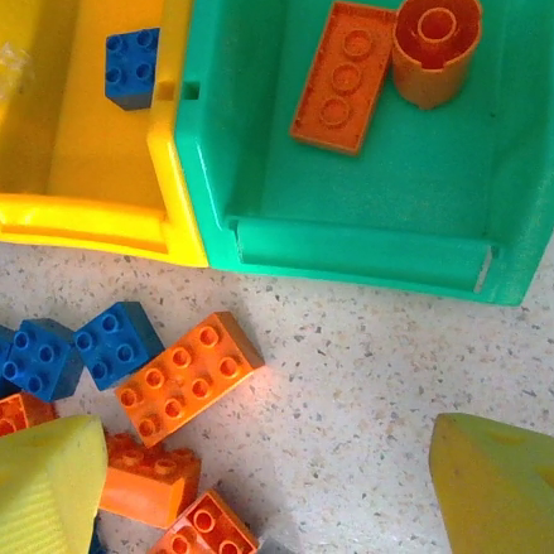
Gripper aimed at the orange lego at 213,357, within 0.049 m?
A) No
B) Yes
A
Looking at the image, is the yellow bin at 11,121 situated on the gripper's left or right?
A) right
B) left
B
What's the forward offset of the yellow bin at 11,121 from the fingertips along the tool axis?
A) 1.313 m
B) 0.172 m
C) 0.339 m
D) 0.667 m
B
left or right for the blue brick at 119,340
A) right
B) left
B
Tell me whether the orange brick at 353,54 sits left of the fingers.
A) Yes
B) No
B
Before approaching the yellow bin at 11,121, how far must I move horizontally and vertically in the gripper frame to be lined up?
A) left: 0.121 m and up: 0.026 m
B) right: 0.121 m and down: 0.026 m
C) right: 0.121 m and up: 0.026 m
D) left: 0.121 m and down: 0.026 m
A
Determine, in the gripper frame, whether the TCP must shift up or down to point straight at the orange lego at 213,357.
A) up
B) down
B
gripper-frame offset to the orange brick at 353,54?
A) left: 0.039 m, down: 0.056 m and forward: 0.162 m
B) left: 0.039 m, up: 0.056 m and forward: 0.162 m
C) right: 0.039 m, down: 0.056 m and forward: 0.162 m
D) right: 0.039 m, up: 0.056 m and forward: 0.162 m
D
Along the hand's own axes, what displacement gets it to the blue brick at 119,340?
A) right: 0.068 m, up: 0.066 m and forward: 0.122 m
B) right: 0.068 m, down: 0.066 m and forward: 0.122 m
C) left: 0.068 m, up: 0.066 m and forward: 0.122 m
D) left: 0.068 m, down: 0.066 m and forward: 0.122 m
D
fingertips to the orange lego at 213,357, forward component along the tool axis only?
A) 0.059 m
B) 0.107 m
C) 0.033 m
B
